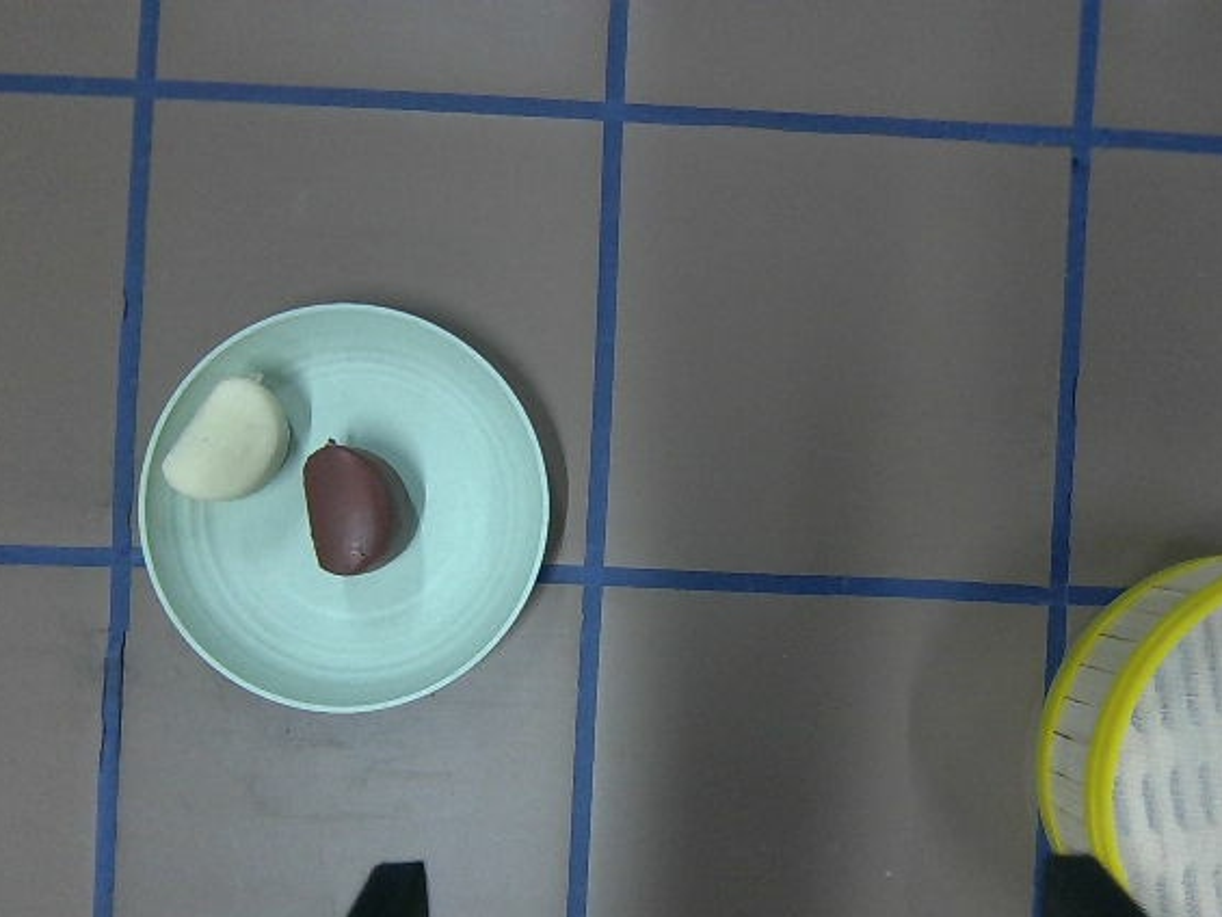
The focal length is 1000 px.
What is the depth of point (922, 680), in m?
0.521
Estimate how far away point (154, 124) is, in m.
0.519
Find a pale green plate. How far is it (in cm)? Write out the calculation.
Position in the image: (377, 379)
Opposite edges: (141, 508), (548, 508)
Apparent span = 548 - 141 = 407 px
Actual span ~ 20.0 cm
Distance from the camera = focal length * actual span / apparent span = 1000 * 20.0 / 407 = 49.1 cm
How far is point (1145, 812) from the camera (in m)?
0.490
